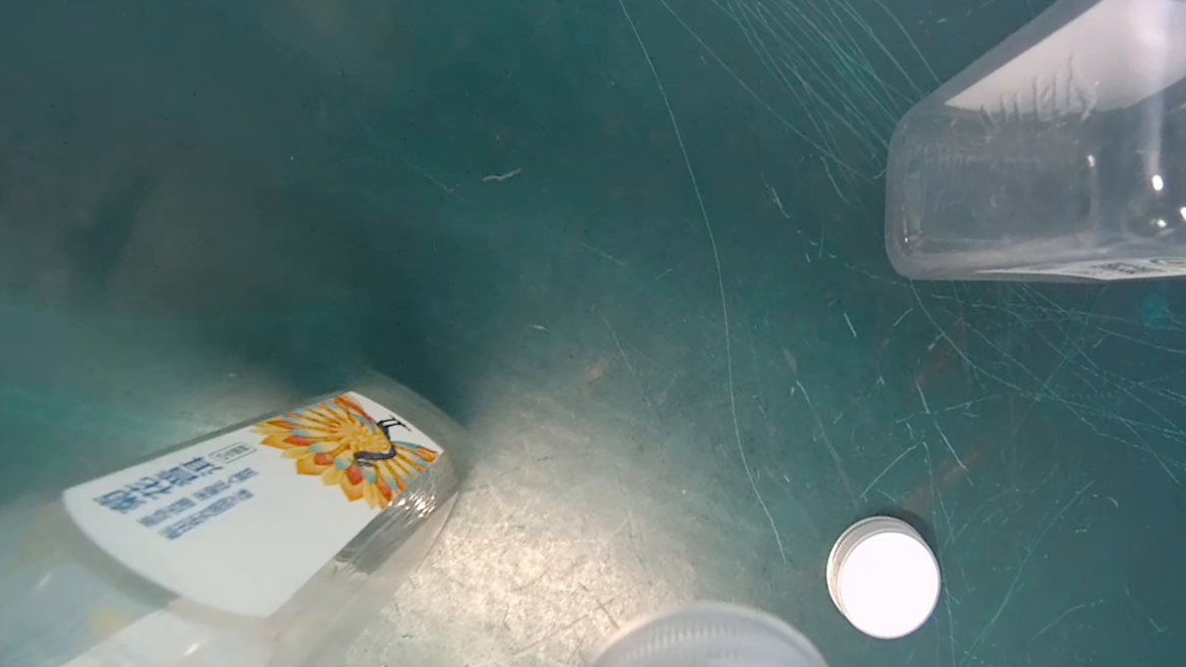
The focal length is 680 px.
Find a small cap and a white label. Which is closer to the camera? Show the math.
Small cap: at (886, 582), depth ≈ 25.7 cm
White label: at (227, 519), depth ≈ 14.2 cm
Depths: 14.2 < 25.7
Answer: white label
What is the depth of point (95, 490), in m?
0.131
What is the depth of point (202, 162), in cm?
23.8
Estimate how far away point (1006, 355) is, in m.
0.264
